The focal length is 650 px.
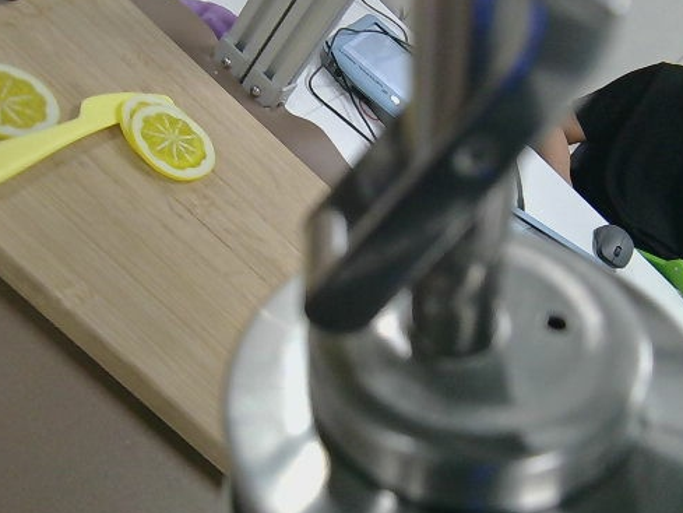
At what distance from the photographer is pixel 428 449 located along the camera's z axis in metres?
0.098

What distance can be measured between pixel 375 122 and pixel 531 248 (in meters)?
0.773

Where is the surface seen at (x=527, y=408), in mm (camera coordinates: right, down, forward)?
(29, 24, 101)

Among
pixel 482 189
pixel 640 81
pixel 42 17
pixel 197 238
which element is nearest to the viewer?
pixel 482 189

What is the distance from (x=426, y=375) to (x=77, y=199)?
0.303 metres

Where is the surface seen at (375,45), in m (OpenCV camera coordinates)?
(0.051, -0.320, 0.974)

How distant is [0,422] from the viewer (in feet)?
0.930

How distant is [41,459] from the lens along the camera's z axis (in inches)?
11.21

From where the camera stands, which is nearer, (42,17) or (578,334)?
(578,334)

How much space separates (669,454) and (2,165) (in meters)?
0.336

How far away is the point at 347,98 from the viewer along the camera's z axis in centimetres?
87.0

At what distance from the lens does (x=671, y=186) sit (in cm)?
135.9

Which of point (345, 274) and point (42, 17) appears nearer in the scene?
point (345, 274)

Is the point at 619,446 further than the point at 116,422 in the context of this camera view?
No

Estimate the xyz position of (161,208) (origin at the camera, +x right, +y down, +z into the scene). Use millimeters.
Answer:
(-108, -28, 391)

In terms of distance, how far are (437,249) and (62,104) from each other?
362mm

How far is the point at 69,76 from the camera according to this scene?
41.2 cm

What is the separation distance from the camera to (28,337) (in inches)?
12.35

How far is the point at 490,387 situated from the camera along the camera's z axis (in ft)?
0.341

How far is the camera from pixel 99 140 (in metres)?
0.395

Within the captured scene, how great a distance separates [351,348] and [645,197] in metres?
1.441

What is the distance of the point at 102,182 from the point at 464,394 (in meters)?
0.321

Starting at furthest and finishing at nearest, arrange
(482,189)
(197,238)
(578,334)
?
(197,238) > (578,334) > (482,189)
